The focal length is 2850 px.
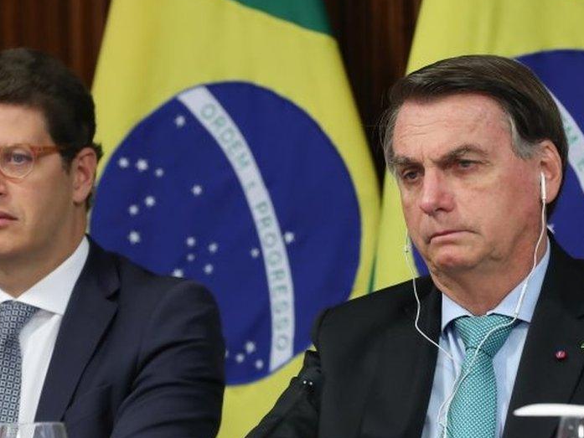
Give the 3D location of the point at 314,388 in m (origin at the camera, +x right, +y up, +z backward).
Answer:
(0.04, -0.29, -4.89)

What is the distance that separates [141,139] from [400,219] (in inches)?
38.1

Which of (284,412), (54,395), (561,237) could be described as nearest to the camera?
(284,412)

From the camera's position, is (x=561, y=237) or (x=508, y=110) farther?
(x=561, y=237)

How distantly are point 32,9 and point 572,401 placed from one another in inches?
161

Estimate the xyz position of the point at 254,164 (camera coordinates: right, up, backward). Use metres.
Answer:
(-0.10, 0.14, -7.55)

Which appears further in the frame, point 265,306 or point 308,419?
point 265,306

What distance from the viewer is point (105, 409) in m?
5.72

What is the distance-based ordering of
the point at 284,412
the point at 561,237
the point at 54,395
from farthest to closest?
the point at 561,237 > the point at 54,395 > the point at 284,412

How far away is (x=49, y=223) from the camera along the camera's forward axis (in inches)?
242

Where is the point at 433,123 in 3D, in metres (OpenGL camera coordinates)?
(0.24, 0.16, -4.79)

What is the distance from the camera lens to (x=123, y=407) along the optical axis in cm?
569

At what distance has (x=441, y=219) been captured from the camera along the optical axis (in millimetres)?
4684

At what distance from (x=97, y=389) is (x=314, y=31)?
1973 mm

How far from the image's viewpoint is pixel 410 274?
6.90 m

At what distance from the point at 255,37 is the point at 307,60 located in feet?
0.75

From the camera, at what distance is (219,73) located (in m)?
7.71

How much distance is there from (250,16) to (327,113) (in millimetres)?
406

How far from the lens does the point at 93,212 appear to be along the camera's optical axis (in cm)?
772

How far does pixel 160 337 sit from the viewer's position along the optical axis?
19.1 feet

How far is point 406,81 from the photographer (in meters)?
4.97

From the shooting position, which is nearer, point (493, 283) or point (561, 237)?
point (493, 283)

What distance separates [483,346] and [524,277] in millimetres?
167
